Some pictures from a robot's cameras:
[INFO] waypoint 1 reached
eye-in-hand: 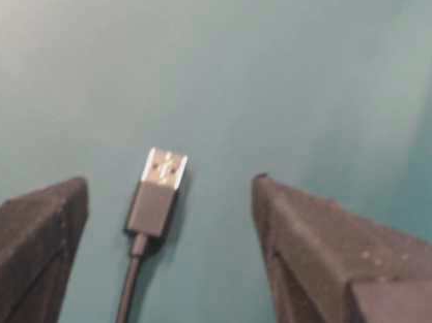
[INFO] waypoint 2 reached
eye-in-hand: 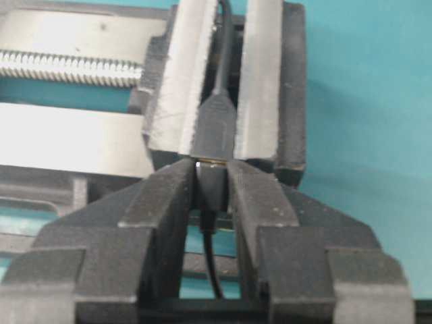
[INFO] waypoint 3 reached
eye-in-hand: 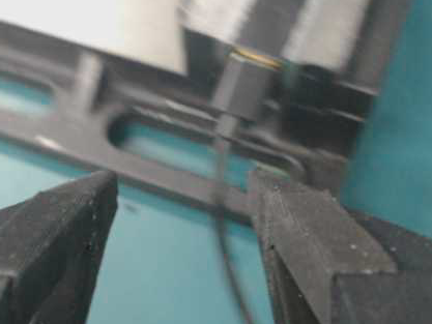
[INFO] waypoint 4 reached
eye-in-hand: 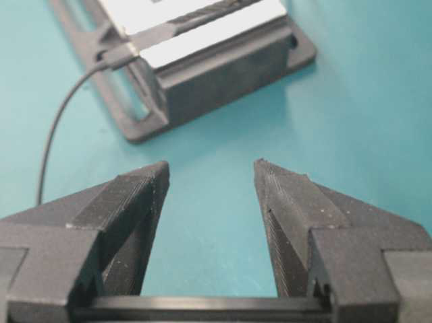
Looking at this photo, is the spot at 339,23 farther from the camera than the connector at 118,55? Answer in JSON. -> {"answer": true}
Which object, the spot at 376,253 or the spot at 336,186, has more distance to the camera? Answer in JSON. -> {"answer": "spot at 336,186"}
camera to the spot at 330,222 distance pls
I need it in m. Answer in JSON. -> {"answer_m": 0.090}
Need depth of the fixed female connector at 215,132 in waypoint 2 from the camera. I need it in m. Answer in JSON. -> {"answer_m": 0.187}
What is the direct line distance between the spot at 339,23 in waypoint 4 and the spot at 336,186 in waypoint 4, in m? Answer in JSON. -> {"answer_m": 0.154}
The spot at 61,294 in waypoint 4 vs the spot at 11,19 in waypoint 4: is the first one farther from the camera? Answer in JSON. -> {"answer": false}
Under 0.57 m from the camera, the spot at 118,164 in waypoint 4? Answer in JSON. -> {"answer": true}
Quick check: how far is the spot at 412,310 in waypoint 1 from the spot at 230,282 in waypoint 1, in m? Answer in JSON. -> {"answer_m": 0.129}
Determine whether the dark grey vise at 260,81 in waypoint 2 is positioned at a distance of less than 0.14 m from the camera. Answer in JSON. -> {"answer": false}
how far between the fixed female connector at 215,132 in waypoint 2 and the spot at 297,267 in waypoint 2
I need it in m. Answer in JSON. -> {"answer_m": 0.117}
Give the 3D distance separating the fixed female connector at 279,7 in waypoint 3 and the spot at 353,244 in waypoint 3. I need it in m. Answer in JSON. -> {"answer_m": 0.142}
